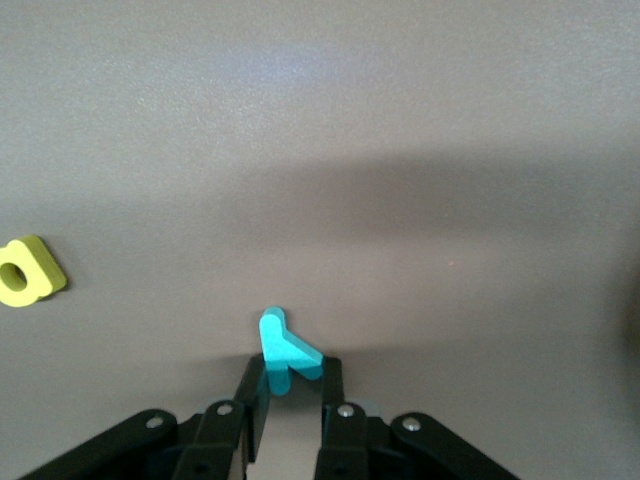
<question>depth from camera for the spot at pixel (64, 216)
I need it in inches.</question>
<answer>5.9 inches</answer>
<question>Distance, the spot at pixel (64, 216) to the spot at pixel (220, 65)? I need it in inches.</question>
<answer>3.3 inches</answer>
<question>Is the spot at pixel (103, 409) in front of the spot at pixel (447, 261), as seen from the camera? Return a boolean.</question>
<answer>False</answer>
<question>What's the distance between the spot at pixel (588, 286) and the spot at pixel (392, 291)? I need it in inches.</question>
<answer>2.8 inches</answer>
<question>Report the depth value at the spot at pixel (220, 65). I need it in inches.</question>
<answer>5.2 inches</answer>
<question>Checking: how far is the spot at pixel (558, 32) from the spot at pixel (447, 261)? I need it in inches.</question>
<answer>3.3 inches</answer>
